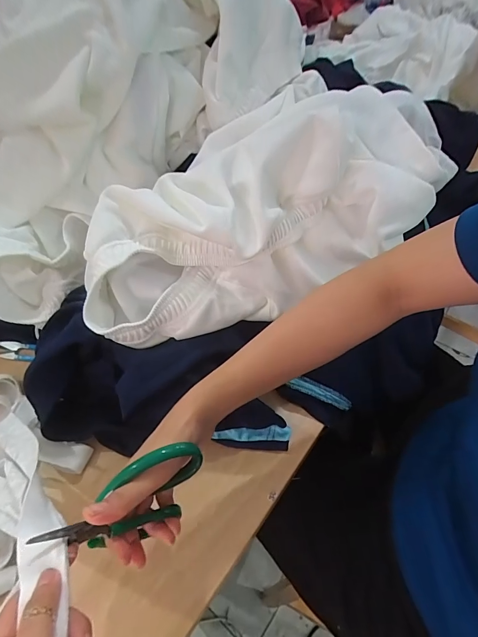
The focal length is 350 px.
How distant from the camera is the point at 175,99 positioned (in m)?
0.46

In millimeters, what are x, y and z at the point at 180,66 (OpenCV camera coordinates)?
(-77, -332, 459)

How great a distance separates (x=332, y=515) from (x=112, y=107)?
584 mm

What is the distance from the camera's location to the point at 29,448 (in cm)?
37.4

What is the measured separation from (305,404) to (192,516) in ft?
0.59

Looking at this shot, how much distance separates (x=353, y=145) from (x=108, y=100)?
29.6 centimetres

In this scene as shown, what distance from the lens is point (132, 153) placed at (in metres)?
0.47

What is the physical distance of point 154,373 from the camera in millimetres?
377

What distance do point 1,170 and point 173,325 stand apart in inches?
11.75

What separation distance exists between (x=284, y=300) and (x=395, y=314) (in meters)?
0.13

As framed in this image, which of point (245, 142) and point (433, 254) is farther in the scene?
point (245, 142)

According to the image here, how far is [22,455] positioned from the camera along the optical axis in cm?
37.1

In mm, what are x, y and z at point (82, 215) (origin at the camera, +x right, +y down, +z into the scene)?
(-202, -134, 451)

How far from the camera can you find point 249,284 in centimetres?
42.5

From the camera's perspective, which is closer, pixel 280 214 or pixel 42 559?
pixel 42 559

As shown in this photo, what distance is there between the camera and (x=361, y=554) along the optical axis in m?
0.43

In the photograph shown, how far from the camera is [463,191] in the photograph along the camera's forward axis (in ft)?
1.63

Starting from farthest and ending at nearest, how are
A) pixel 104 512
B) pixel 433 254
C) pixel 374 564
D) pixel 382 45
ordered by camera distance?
pixel 382 45
pixel 374 564
pixel 433 254
pixel 104 512

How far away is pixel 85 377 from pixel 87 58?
370mm

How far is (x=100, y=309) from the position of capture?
0.39 m

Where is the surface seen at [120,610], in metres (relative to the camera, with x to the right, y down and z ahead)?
(-0.113, 0.279, 0.332)

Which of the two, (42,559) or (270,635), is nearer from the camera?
(42,559)

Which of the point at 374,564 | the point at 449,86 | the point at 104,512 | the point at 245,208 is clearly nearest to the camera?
the point at 104,512
